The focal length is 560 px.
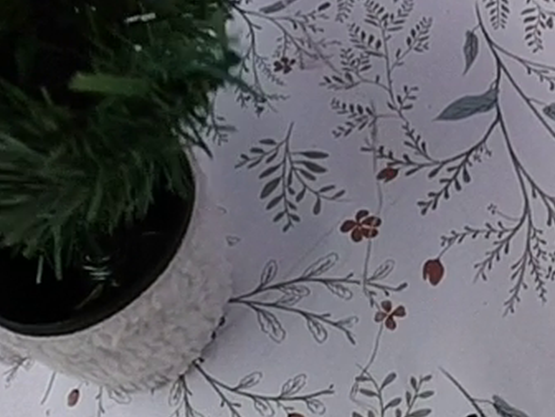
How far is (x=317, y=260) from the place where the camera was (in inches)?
9.54

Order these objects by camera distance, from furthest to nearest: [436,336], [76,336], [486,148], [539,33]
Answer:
[539,33]
[486,148]
[436,336]
[76,336]

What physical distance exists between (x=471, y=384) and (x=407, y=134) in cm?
13.1

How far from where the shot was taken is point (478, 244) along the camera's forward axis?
0.228m

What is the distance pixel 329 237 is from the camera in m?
0.248

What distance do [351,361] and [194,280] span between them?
0.069 metres

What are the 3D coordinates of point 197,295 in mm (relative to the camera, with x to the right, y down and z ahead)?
(-29, 31, 198)

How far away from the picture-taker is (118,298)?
6.72 inches

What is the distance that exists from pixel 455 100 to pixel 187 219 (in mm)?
167

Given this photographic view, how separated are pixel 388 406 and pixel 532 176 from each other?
0.410ft

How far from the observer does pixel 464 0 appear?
1.095 ft

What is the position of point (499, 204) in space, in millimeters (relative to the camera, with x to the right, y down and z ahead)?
(98, -1, 237)

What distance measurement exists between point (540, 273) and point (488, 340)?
0.122 ft

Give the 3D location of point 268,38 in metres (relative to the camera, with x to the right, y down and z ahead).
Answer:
(-0.007, -0.108, 0.350)

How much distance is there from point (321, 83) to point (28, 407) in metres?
0.227

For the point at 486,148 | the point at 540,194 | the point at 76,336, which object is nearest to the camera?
the point at 76,336

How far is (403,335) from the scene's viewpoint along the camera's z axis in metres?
0.213

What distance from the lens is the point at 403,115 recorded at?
0.283 meters

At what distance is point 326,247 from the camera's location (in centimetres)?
24.6

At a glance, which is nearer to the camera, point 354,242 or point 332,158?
point 354,242

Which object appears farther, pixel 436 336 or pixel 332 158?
pixel 332 158

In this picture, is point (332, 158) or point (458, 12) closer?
point (332, 158)

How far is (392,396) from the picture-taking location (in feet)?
0.653
